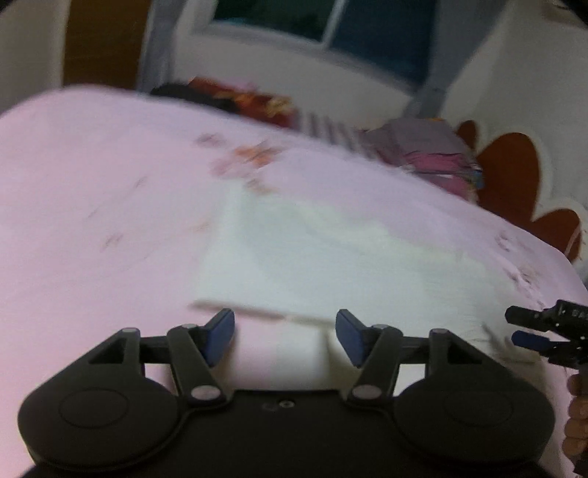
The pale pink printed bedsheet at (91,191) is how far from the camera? 0.222 meters
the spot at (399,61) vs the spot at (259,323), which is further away the spot at (399,61)
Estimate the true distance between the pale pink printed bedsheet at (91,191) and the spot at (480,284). 0.500 meters
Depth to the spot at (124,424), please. 0.042 meters
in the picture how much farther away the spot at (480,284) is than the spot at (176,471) 0.284 meters
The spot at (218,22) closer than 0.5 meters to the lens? no
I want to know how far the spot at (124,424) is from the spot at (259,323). 0.148 meters
